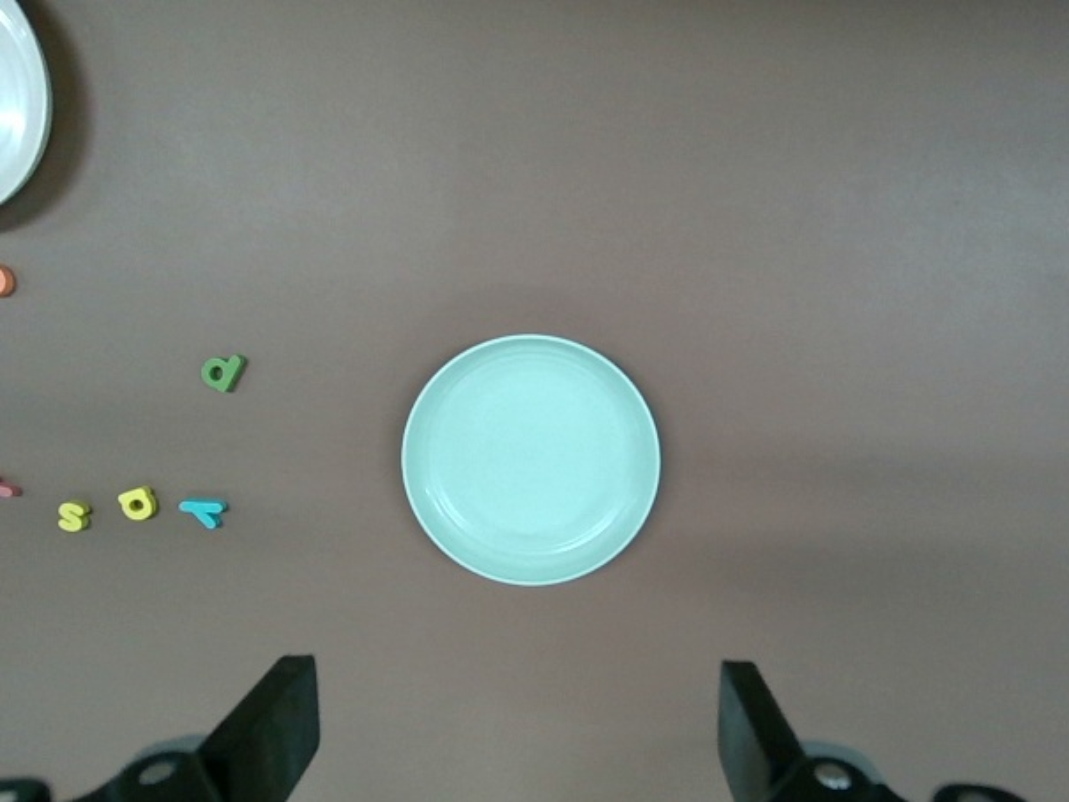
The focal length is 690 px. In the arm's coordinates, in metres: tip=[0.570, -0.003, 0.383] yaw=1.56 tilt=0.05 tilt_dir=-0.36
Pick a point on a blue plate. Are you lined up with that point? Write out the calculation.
Blue plate: pixel (532, 442)
Where the gripper would land: (559, 423)
Offset right in the image ~ -0.022 m
Offset up in the image ~ -0.015 m
Image right, in the arm's axes = (cos(yaw), sin(yaw)) = (cos(1.56), sin(1.56)) = (0.011, 1.000)
Image up, in the arm's axes = (-sin(yaw), cos(yaw)) = (-1.000, 0.011)
Move = offset right * image right + offset up * image up = -0.022 * (0.011, 1.000) + (-0.015) * (-1.000, 0.011) = (0.015, -0.022) m
New position = tip + move = (0.570, -0.003) + (0.015, -0.022) = (0.585, -0.025) m
Length of the move = sqrt(0.015**2 + (-0.022)**2) = 0.027 m
Lined up (within 0.02 m)? 0.027 >= 0.02, so no
